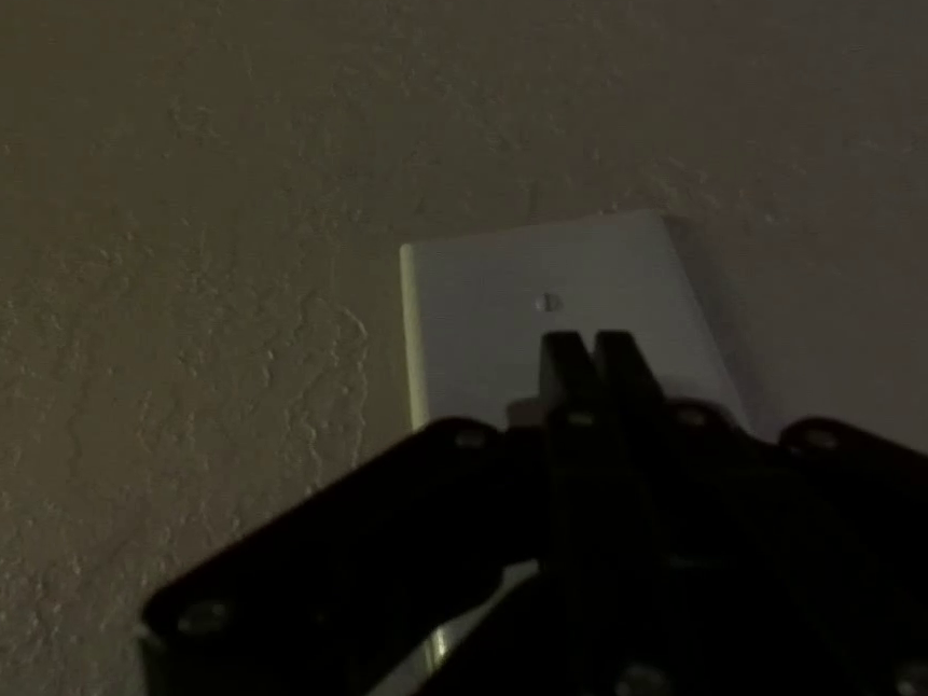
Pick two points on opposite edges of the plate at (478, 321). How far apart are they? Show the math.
Actual span ≈ 8.2 cm
Edge pixels: (406, 338), (704, 317)
Span in pixels = √((704 − 406)² + (338 − 317)²) = 299 px
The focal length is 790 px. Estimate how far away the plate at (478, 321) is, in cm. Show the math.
Distance from the camera = focal length × actual span / span in pixels = 790 × 8.2 / 299 = 21.7 cm
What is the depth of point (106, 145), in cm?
30.3
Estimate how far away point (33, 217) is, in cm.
27.9
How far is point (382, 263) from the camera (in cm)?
24.6
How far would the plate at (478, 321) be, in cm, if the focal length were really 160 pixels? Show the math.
Distance from the camera = focal length × actual span / span in pixels = 160 × 8.2 / 299 = 4.4 cm
